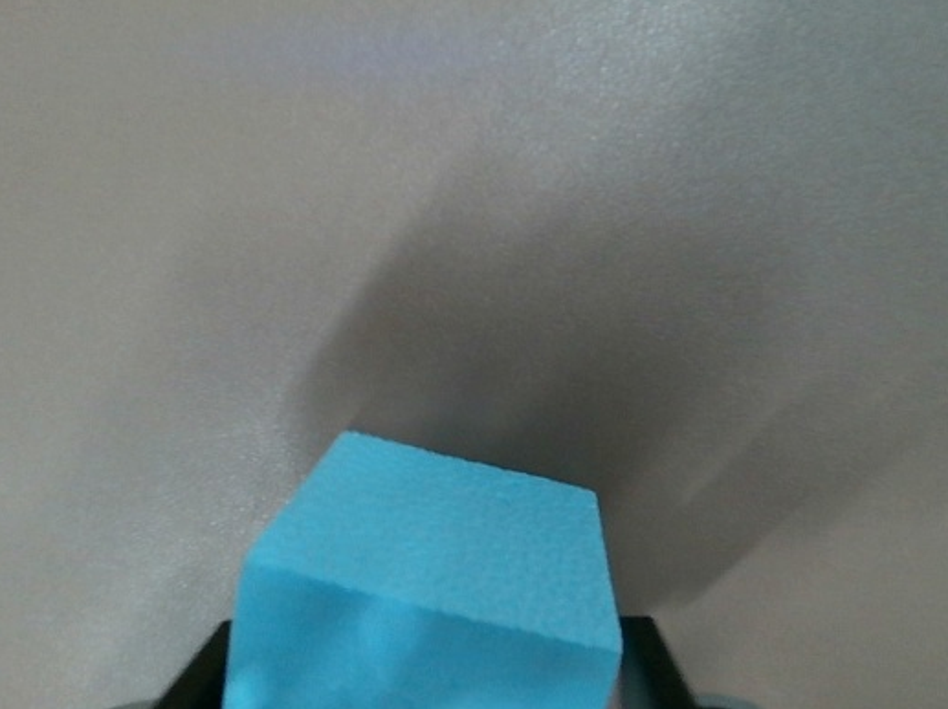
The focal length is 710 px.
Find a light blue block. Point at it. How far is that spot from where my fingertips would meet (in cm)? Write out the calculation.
Where the fingertips would meet: pixel (439, 634), depth ~ 16.4 cm
Light blue block: pixel (428, 634), depth ~ 10.4 cm
Forward = object depth - fingertip depth = 10.4 - 16.4 = -6.0 cm
Right of the fingertips ~ 0.2 cm
Down from the fingertips ~ -2.2 cm
Distance = sqrt(forward**2 + right**2 + down**2) = sqrt((-6.0)**2 + 0.2**2 + (-2.2)**2) = 6.4 cm
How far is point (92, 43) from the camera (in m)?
0.145
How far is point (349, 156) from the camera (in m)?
0.146
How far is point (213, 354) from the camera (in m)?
0.160
